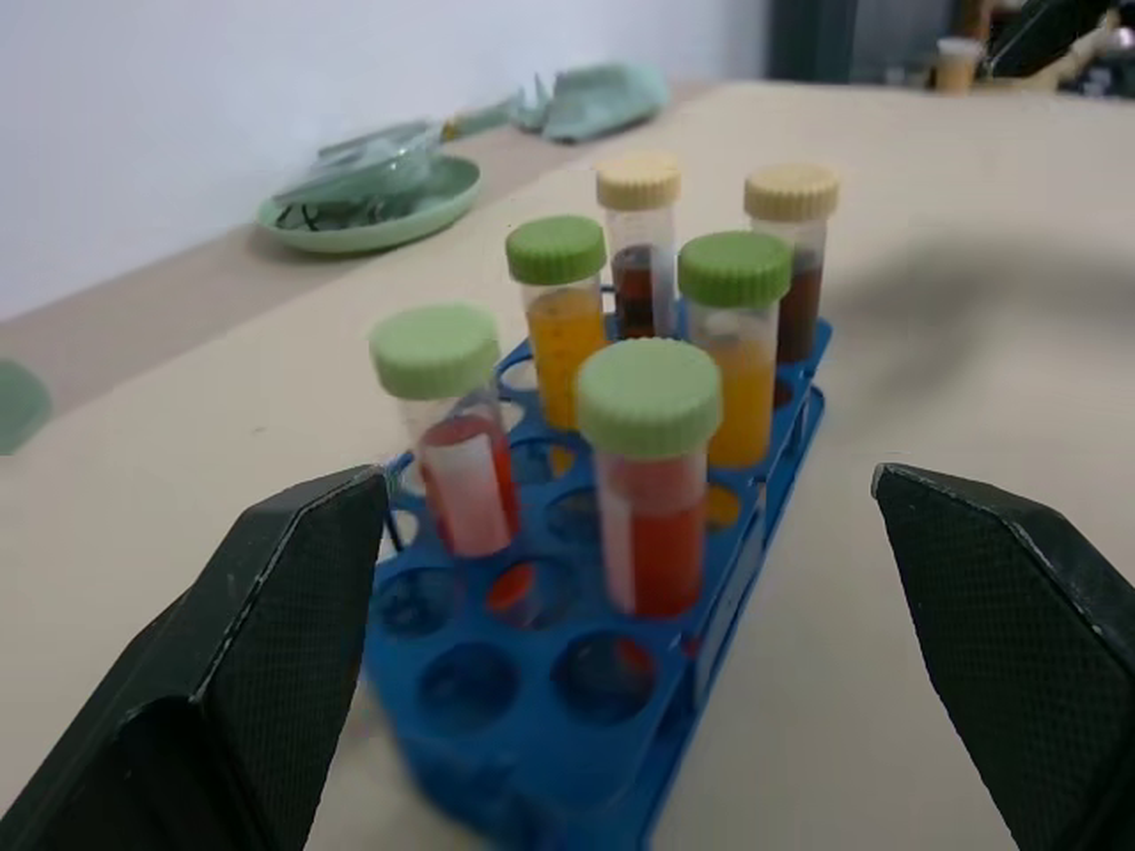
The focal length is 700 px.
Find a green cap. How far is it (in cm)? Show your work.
Location: (648, 394)
Endpoints: (579, 398), (720, 398)
Size in pixels = 720 - 579 = 141 px
Physical size ≈ 3.2 cm
Distance = focal length · physical size / size in pixels = 700 · 3.2 / 141 = 15.9 cm
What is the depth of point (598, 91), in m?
0.757
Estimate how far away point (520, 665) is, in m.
0.186
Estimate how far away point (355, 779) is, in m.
0.210
